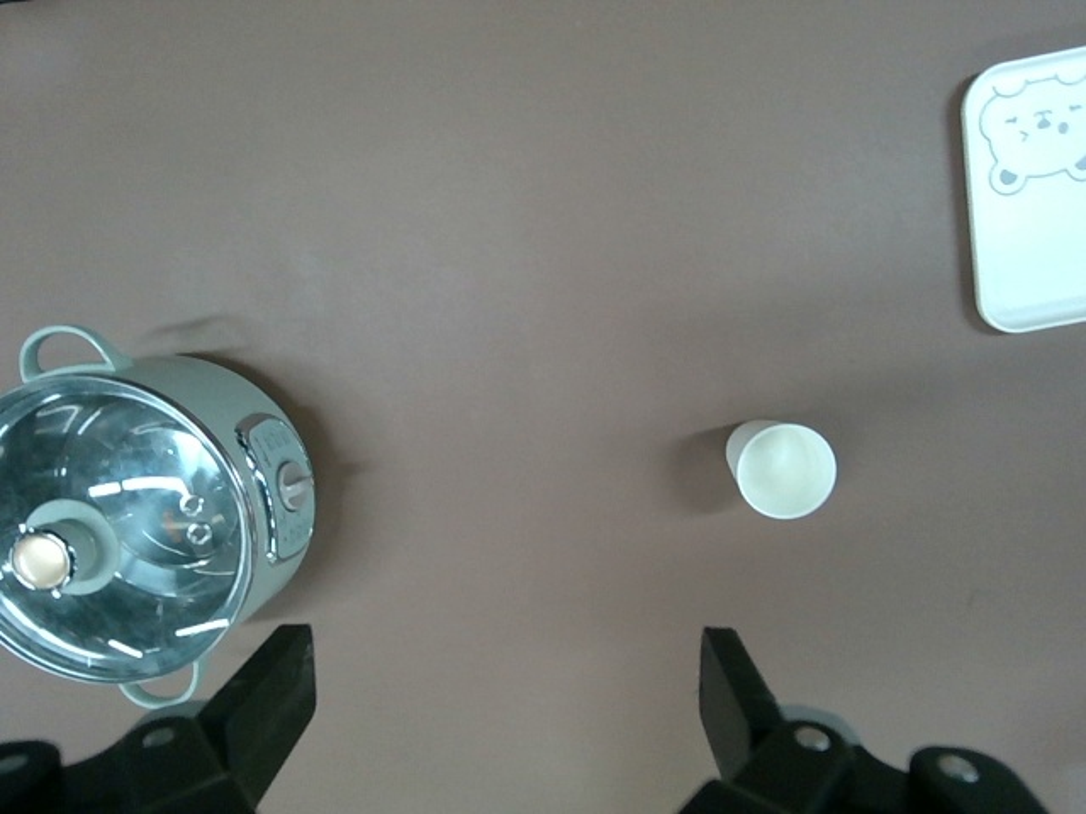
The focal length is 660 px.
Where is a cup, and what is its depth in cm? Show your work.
Position in the image: (783, 465)
Edges: (732, 469), (835, 469)
Apparent size = 835 - 732 = 103 px
Physical size ≈ 8.2 cm
Distance from the camera = focal length · physical size / apparent size = 660 · 8.2 / 103 = 52.5 cm
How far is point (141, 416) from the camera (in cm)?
51.2
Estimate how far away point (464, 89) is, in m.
0.558
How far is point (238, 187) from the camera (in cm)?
57.6
